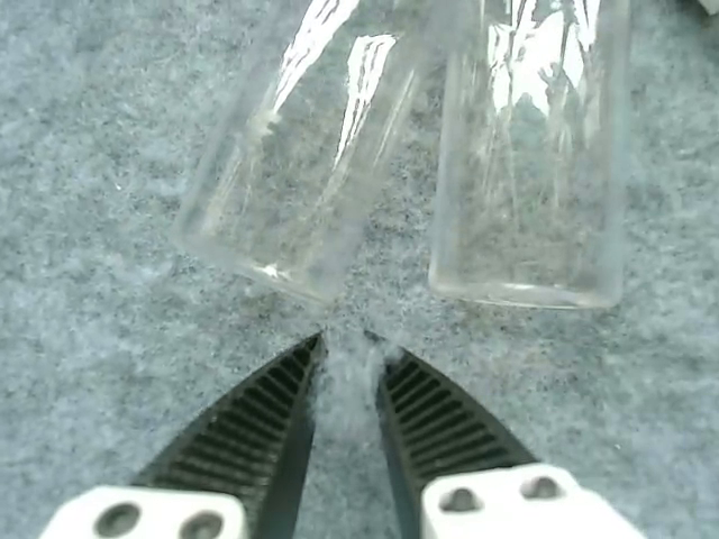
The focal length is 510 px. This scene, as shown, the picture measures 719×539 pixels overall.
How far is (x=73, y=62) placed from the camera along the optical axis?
0.152 metres

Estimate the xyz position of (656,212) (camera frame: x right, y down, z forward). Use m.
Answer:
(0.077, -0.014, 0.133)

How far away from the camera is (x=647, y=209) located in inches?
5.24

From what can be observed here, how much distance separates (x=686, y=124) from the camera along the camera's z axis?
135mm

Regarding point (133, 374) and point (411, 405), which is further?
point (133, 374)

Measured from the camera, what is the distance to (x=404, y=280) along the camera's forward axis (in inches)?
5.39

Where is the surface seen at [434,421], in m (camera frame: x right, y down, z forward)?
(0.014, 0.030, 0.098)

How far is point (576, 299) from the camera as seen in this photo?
0.132 meters

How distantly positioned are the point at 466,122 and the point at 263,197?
0.197ft

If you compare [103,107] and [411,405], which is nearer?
[411,405]

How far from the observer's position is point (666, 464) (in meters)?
0.126

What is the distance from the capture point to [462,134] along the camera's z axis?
139 millimetres

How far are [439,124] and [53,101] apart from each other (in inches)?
4.50

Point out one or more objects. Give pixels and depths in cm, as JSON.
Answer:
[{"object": "angled bottle", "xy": [281, 170], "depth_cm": 14.3}, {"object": "straighter bottle", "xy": [535, 170], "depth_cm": 13.6}, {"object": "grey carpeted worktop", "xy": [100, 281], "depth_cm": 14.5}]

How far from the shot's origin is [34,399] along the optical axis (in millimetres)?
143

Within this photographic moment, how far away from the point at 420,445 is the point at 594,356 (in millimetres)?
63

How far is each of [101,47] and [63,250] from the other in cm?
6.2
